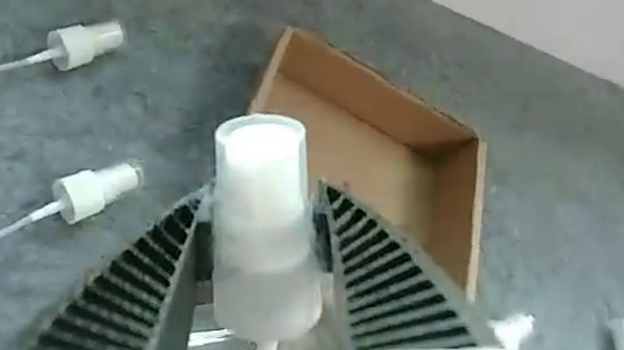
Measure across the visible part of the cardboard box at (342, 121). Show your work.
Real size ≈ 15.7 cm
Edges: (267, 67), (481, 221)
Apparent size = √((481 - 267)² + (221 - 67)²) = 264 px
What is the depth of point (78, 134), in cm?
31.4
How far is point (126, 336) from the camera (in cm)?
9.0
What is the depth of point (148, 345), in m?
0.088
